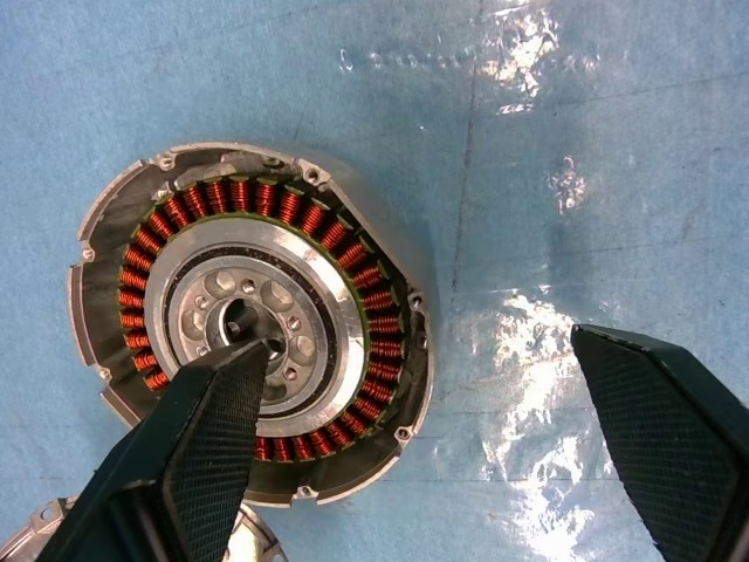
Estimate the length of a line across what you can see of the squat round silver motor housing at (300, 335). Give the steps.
True span ~ 9.2 cm
Endpoints: (94, 205), (424, 414)
Span in the image = sqrt((424 - 94)**2 + (414 - 205)**2) = 391 px
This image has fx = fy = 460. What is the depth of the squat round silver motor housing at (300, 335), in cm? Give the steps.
Depth = focal length * true span / span in the image = 460 * 9.2 / 391 = 10.8 cm
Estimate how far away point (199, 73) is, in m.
0.123
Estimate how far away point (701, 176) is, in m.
0.105
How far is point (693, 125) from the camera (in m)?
0.103
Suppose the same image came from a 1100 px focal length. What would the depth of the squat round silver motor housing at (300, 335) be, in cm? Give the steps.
Depth = focal length * true span / span in the image = 1100 * 9.2 / 391 = 25.9 cm
